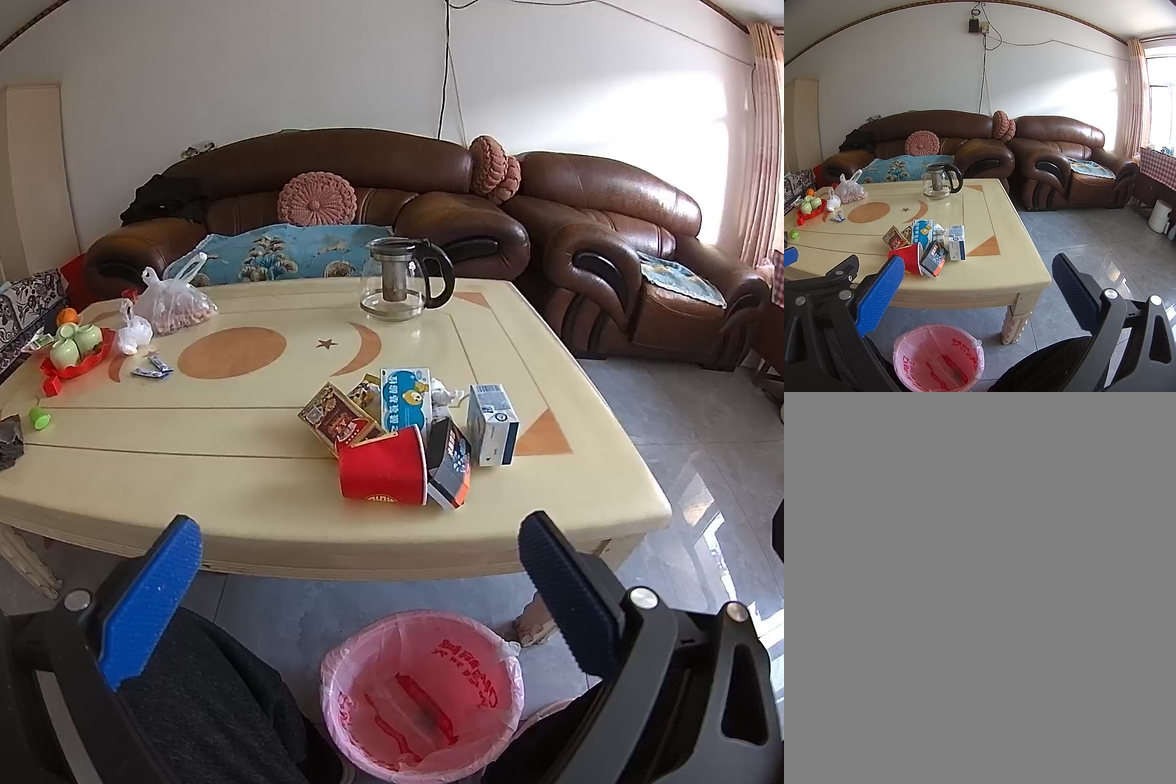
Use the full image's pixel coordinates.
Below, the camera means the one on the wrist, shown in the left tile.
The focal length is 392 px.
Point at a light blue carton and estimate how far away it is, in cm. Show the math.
Position in the image: (405, 398)
Opposite edges: (380, 400), (431, 399)
Apparent span = sqrt((431 - 380)**2 + (400 - 399)**2) = 51 px
Actual span ~ 6.0 cm
Distance from the camera = focal length * actual span / apparent span = 392 * 6.0 / 51 = 46.1 cm
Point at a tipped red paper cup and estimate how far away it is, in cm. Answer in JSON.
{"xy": [385, 471], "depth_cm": 37.6}
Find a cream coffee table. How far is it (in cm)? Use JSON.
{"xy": [235, 503], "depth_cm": 40.7}
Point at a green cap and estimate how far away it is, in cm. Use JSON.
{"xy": [38, 416], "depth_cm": 50.6}
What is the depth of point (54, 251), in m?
1.882
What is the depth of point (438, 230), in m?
1.231
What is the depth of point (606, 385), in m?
1.357
